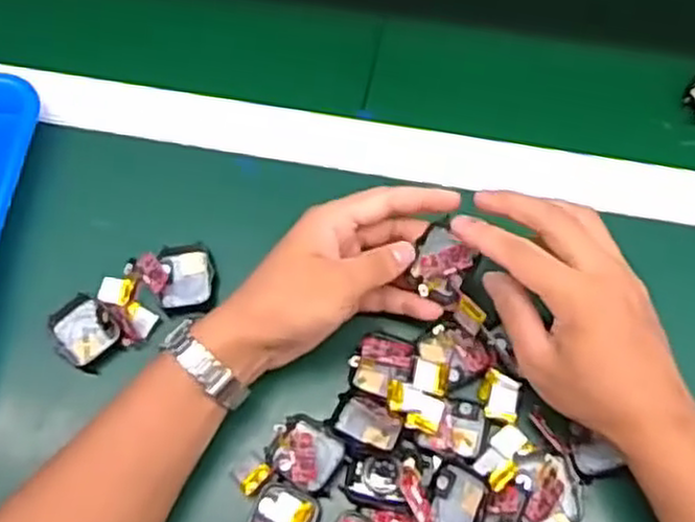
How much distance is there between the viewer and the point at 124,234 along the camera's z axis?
0.54 metres

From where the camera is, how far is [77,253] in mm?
519

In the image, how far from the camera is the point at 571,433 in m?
0.44

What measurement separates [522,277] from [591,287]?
3.5 cm

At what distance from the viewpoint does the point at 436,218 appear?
1.477 feet

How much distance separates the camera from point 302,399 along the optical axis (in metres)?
0.47

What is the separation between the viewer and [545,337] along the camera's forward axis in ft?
1.33

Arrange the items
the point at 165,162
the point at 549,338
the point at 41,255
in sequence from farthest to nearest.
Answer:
the point at 165,162 → the point at 41,255 → the point at 549,338

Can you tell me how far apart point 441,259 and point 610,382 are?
12.0 cm

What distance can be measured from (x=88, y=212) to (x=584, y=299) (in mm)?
333

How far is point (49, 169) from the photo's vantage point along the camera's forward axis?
1.715 feet

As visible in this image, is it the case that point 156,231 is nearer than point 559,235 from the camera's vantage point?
No

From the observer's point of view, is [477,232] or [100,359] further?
[100,359]

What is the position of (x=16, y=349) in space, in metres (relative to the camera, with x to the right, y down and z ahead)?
(-0.212, 0.057, 0.494)

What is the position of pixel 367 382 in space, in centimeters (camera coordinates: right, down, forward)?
(1.2, 7.3, 46.4)

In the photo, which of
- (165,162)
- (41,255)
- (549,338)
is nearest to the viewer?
(549,338)

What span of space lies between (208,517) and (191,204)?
0.752 feet

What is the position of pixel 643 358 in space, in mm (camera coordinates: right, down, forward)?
(149, 49, 384)

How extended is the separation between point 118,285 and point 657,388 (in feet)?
1.07

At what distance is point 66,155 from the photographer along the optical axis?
53.1 centimetres

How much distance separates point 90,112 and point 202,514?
32.6 centimetres

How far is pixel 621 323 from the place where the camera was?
38.4 cm

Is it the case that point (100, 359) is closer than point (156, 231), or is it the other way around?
point (100, 359)
